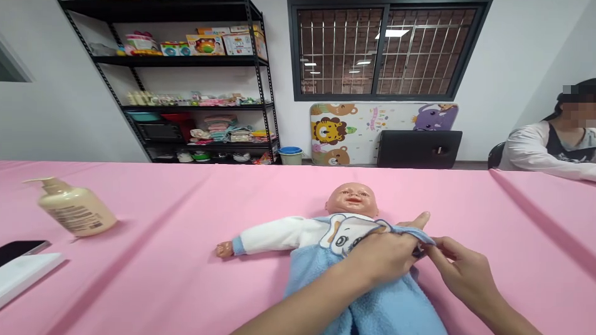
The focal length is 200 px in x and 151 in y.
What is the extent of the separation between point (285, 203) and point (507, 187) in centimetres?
70.5

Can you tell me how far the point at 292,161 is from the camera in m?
2.334

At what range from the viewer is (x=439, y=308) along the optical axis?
25.2cm

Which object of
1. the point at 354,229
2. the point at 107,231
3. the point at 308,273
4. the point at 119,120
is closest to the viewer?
the point at 308,273

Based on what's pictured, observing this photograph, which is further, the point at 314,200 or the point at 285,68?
the point at 285,68

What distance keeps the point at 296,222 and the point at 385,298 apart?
0.212 meters

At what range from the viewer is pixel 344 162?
2.343 meters

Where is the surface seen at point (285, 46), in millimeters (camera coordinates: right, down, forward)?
(-98, -1488, 1978)

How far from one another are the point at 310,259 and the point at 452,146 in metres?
2.745

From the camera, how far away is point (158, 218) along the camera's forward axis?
20.09 inches

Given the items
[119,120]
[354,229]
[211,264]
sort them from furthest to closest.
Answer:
[119,120] → [211,264] → [354,229]

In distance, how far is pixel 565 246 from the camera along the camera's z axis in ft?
1.099

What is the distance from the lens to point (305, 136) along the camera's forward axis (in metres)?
2.323

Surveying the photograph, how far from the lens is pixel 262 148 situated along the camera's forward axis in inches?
91.43

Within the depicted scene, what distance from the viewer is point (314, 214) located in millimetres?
471

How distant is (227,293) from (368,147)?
2.293 meters

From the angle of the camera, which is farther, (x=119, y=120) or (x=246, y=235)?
(x=119, y=120)

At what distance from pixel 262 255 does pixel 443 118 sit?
8.671 ft

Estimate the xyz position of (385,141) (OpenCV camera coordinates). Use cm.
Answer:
(105.5, -40.1, 231.1)

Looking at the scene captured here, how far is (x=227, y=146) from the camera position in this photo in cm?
244.5

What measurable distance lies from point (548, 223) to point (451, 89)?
2340 millimetres

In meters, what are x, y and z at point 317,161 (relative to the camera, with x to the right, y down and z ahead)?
(0.248, -0.092, 2.401)

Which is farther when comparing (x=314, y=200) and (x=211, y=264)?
(x=314, y=200)
